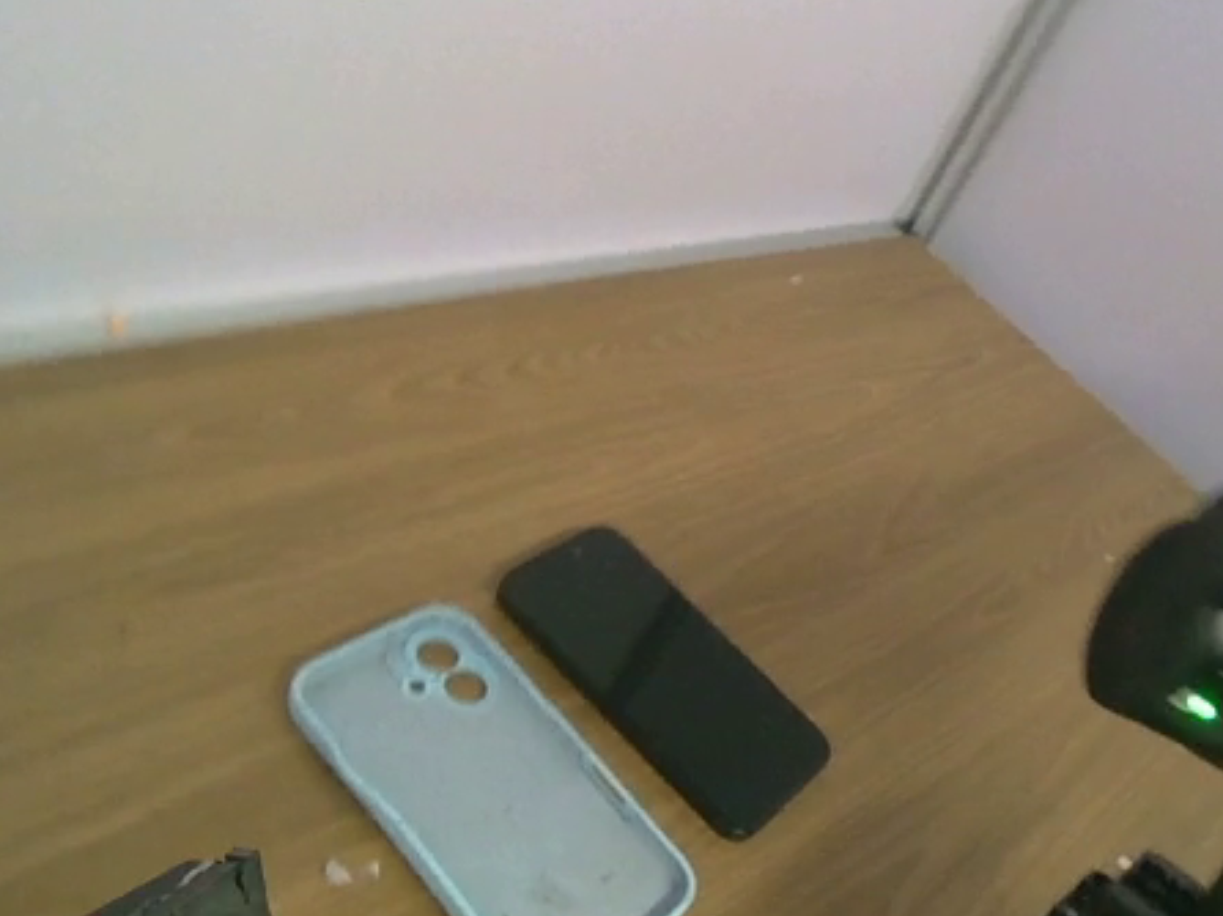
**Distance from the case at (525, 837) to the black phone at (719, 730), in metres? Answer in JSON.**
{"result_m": 0.094}

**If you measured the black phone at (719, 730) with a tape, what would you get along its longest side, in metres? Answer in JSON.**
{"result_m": 0.146}

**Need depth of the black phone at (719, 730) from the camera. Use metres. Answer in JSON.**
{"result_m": 0.437}

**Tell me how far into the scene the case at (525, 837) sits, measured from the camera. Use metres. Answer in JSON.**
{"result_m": 0.375}

